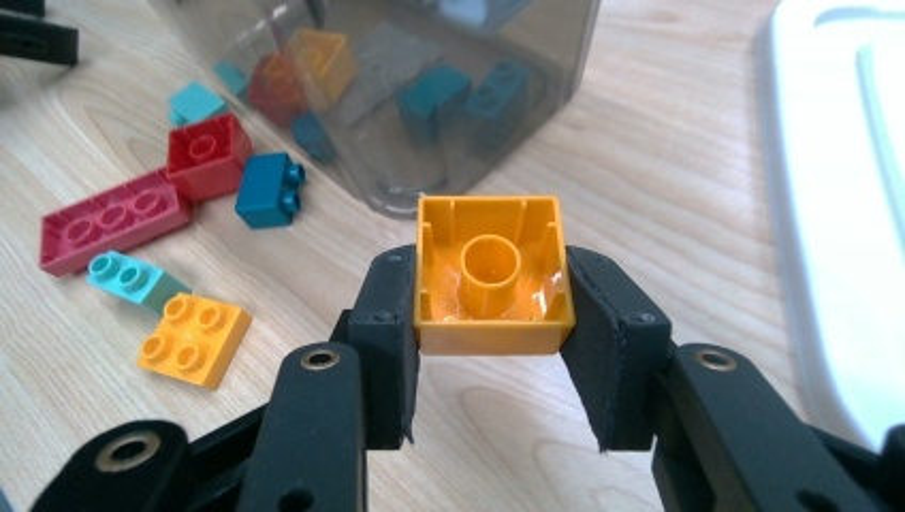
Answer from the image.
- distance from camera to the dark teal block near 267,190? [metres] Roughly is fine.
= 0.20
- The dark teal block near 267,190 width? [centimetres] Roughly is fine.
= 3
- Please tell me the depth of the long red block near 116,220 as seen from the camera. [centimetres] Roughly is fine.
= 22
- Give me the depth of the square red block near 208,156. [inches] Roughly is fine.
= 8
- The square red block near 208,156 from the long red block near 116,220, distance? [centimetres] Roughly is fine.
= 6
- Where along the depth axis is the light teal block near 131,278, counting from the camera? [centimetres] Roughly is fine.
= 18
